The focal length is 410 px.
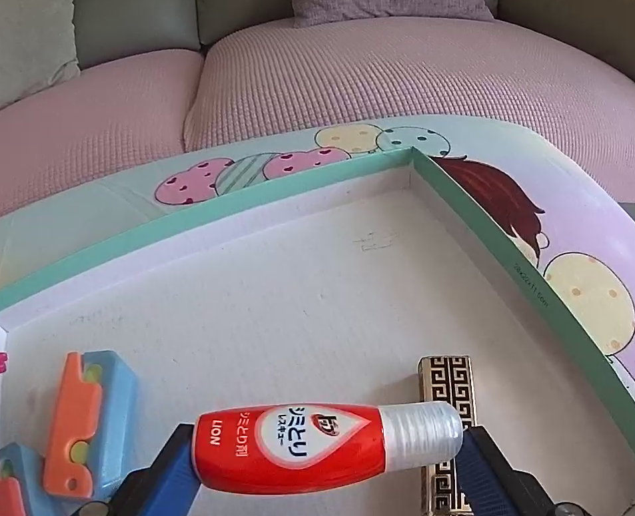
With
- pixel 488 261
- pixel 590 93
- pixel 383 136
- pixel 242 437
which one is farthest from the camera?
pixel 590 93

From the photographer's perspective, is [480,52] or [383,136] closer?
[383,136]

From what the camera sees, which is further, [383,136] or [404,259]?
[383,136]

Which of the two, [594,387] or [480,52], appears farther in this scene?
[480,52]

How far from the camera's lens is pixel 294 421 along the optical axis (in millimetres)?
101

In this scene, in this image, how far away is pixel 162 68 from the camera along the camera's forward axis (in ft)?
2.05

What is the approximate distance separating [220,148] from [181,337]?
19.4 cm

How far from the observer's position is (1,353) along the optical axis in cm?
15.2

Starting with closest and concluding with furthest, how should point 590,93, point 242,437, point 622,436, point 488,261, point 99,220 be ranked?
1. point 242,437
2. point 622,436
3. point 488,261
4. point 99,220
5. point 590,93

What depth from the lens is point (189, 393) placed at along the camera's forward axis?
17.1 centimetres

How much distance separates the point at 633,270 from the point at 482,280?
10.7 cm

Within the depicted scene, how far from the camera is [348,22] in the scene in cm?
63.3

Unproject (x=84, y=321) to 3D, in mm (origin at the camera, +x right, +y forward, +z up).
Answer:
(-133, 206, -32)

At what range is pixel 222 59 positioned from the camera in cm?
60.7

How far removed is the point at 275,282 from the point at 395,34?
525mm

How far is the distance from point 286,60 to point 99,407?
0.47 metres

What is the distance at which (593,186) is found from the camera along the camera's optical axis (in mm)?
273

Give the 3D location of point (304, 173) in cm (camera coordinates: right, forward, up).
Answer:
(-0.8, 22.9, 4.8)

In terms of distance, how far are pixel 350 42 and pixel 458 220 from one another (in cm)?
42.5

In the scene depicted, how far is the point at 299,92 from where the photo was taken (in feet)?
1.39

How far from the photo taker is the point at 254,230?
0.785ft

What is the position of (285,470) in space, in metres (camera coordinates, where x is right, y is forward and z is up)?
(-0.008, 0.093, -0.053)

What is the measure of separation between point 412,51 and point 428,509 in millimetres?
534
